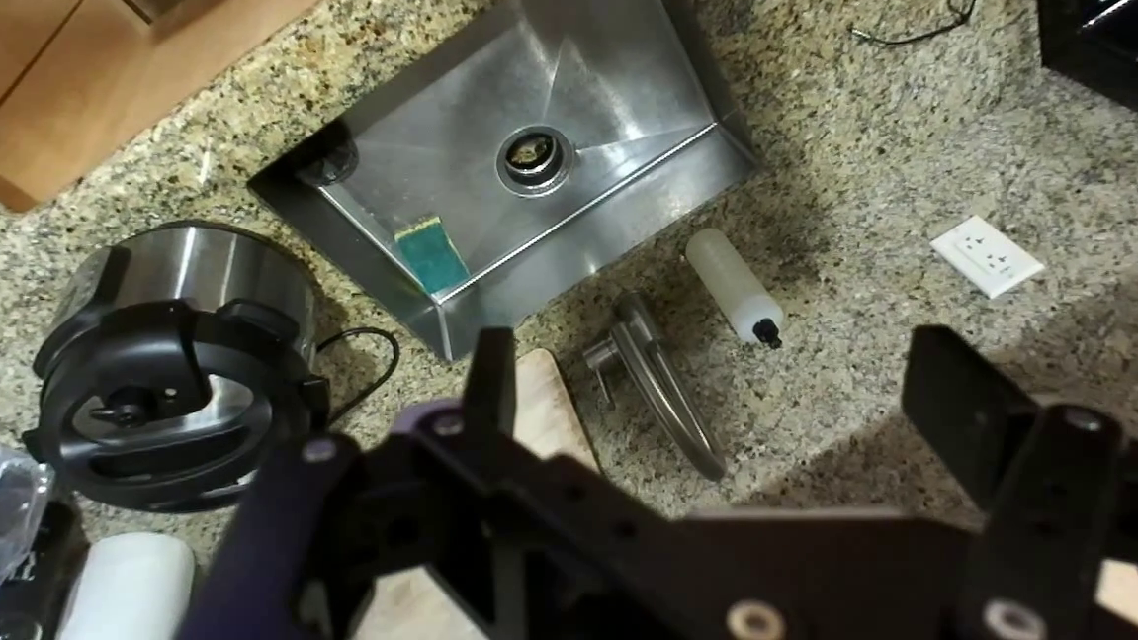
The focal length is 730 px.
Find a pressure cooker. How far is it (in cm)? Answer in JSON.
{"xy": [183, 389], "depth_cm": 60.8}
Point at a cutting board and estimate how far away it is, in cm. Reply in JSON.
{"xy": [411, 613], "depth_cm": 90.3}
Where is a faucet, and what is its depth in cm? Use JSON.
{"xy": [631, 344], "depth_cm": 73.5}
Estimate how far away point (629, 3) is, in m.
0.917
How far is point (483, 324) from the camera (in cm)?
104.7
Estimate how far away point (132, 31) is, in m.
1.218
